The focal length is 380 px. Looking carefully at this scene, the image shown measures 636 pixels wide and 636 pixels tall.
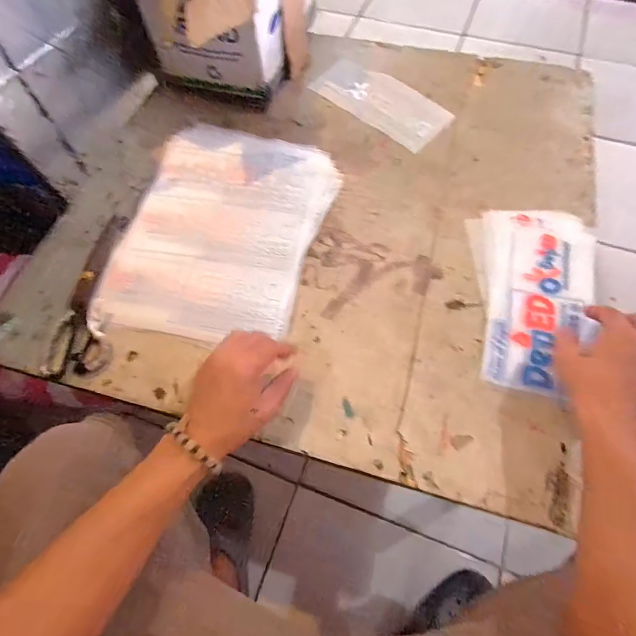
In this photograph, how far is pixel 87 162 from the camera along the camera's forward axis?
0.674 meters

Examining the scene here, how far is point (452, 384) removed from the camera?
0.447 meters

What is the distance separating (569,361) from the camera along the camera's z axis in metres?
0.390

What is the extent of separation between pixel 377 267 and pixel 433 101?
0.354 m

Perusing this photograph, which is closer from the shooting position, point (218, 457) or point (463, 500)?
point (218, 457)

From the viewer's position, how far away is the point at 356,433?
0.428 metres

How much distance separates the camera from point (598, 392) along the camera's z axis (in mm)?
361

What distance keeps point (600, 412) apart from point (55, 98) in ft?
2.751

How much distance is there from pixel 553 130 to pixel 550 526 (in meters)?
0.565

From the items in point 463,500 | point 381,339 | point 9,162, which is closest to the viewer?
point 463,500

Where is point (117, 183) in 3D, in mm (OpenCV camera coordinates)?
(-325, -218, 613)

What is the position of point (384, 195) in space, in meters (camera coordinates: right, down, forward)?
(0.104, -0.192, 0.591)

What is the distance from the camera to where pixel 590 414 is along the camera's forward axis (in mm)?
360

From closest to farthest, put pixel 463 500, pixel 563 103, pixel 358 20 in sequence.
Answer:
pixel 463 500 < pixel 563 103 < pixel 358 20

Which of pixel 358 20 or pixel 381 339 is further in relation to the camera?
pixel 358 20

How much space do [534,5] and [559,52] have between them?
0.230 m

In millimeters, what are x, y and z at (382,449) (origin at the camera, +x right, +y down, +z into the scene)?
(71, 145, 418)

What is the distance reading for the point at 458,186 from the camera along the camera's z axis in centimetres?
58.6

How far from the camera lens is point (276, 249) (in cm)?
54.4

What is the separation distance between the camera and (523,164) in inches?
22.66

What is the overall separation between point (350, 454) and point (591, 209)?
0.484 meters

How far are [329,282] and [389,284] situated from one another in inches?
3.33
